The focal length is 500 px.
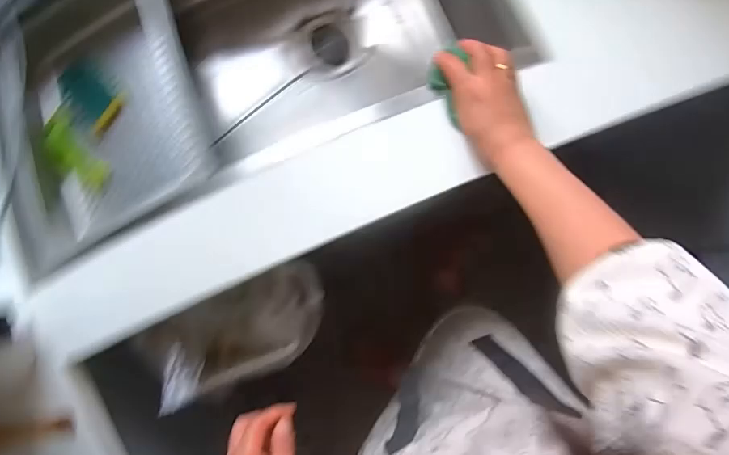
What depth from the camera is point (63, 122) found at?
61.3 cm

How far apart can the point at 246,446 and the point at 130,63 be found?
1.743 ft

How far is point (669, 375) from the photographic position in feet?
0.661

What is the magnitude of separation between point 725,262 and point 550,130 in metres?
0.668

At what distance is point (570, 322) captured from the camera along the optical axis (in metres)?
0.308

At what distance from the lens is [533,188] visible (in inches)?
16.28

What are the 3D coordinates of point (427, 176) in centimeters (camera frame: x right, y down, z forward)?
(6.6, -5.3, 52.1)

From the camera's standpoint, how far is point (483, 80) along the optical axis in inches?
18.34

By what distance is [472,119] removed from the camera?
476mm

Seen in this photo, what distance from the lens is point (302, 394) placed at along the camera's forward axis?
1.201m

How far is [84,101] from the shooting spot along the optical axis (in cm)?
61.9

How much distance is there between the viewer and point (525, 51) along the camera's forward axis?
21.35 inches

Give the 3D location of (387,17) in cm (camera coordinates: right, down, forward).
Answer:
(3.1, -33.0, 73.1)

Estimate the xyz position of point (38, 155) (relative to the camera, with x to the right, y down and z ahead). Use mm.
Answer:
(-471, -108, 603)
